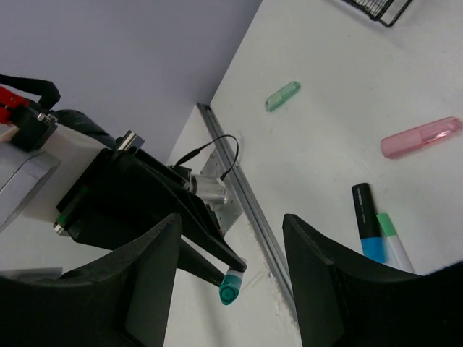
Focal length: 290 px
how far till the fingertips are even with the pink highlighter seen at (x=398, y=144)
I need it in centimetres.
About 17.4 cm.
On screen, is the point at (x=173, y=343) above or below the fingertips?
Below.
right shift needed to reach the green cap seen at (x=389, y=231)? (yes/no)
Yes.
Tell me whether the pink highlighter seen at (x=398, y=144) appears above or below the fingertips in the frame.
Above.
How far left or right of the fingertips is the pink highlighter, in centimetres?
20.3 cm to the right.
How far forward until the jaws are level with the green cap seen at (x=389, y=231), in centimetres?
About 9.6 cm.
